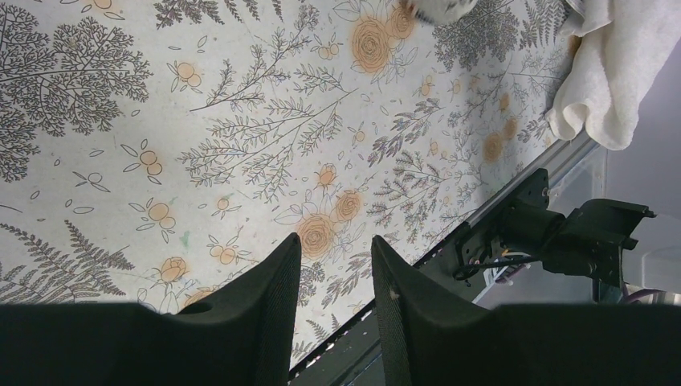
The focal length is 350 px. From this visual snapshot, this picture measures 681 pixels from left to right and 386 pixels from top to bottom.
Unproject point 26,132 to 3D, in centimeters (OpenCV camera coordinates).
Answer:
(-17.1, -3.5, 18.5)

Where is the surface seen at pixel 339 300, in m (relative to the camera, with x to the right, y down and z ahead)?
(-0.003, 0.102, 0.341)

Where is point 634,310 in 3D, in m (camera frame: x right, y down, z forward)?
(0.029, 0.011, 0.034)

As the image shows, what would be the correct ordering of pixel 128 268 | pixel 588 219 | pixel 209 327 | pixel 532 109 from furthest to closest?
1. pixel 532 109
2. pixel 588 219
3. pixel 128 268
4. pixel 209 327

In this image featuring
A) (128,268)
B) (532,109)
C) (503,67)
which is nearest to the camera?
(128,268)

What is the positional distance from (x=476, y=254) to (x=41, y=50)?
453 mm

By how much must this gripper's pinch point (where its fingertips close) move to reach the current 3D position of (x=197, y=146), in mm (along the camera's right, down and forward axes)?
(-97, -53, 86)

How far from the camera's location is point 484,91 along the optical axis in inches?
15.45

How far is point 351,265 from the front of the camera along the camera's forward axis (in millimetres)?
339

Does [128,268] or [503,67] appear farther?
[503,67]

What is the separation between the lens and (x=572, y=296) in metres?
0.65

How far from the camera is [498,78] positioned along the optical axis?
0.40 metres

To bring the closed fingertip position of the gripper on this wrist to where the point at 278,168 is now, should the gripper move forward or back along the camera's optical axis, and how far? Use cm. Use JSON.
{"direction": "forward", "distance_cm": 12.3}

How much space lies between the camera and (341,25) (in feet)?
0.90

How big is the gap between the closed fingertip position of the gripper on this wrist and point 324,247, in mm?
169

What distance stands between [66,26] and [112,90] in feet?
0.12

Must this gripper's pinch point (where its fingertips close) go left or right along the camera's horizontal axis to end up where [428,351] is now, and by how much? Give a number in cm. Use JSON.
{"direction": "right", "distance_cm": 1.6}

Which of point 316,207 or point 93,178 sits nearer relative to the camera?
point 93,178

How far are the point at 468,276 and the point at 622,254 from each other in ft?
0.54

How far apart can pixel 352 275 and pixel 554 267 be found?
239 mm

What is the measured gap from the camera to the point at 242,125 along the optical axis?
24.9 cm

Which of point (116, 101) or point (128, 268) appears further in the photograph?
point (128, 268)

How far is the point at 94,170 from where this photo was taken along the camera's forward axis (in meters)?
0.20

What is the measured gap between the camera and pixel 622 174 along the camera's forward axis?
62.1 cm

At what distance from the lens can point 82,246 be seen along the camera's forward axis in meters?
0.21

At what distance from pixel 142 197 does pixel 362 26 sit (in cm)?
21.4

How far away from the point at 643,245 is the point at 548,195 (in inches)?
7.80
